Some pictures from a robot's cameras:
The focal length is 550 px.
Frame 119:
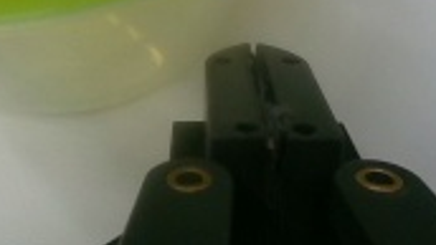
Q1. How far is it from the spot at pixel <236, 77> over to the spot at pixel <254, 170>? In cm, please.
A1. 2.1 centimetres

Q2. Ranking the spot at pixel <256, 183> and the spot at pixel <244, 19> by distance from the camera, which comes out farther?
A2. the spot at pixel <244, 19>

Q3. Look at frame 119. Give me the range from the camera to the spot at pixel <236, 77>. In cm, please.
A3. 9.5 centimetres

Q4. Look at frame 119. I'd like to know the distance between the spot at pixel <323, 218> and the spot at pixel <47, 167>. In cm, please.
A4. 6.9 centimetres

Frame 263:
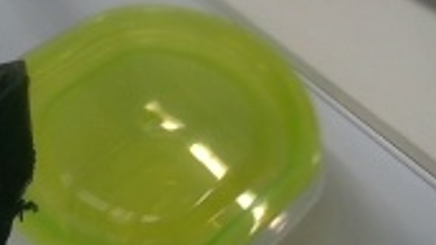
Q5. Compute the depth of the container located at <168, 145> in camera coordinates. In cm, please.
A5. 18.4 centimetres

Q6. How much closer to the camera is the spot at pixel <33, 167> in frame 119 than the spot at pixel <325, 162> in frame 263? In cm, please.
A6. 12.0 centimetres

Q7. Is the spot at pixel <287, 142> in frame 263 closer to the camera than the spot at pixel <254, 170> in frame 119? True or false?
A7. false

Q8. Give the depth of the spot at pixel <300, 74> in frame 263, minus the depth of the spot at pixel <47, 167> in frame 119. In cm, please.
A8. 14.4 centimetres

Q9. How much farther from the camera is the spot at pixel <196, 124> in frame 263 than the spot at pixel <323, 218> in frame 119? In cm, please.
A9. 10.7 centimetres

